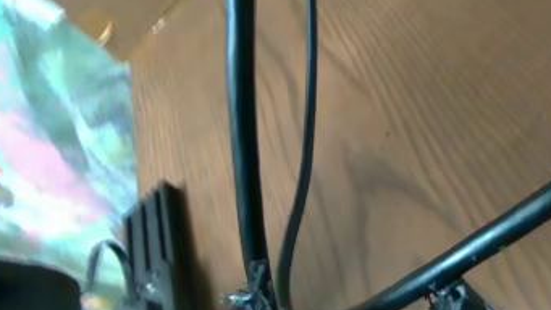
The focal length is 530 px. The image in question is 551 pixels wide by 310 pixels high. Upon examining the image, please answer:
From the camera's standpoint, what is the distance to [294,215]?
1.311ft

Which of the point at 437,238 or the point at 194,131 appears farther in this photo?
the point at 194,131

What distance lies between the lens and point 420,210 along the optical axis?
32.3 centimetres

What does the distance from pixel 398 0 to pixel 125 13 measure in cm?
48.2

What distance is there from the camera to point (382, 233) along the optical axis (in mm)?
336

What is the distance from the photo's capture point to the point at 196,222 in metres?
0.487

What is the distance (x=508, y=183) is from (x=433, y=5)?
18.0 cm

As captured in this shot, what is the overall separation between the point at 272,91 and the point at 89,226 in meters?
0.663

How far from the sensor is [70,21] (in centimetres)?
78.2

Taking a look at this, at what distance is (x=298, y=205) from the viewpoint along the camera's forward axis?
1.320ft

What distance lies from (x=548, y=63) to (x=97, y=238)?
0.934m

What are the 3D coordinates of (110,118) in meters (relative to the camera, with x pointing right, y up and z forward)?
(-0.270, 0.061, 0.903)

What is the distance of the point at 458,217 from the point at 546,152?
0.206 ft

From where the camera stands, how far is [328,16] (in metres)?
0.503

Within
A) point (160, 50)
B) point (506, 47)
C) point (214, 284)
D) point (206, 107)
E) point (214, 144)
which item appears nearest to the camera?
point (506, 47)

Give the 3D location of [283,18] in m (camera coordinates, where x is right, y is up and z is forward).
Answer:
(0.010, 0.146, 0.561)

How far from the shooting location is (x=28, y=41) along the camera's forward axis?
2.605 ft

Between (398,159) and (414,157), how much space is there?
0.013m

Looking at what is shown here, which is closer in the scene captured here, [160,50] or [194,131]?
[194,131]

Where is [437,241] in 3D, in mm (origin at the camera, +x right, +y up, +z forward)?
(96, -51, 305)

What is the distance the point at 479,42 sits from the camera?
35.4 centimetres

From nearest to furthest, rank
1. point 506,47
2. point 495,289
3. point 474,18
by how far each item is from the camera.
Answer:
point 495,289 → point 506,47 → point 474,18

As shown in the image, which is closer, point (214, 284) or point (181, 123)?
point (214, 284)
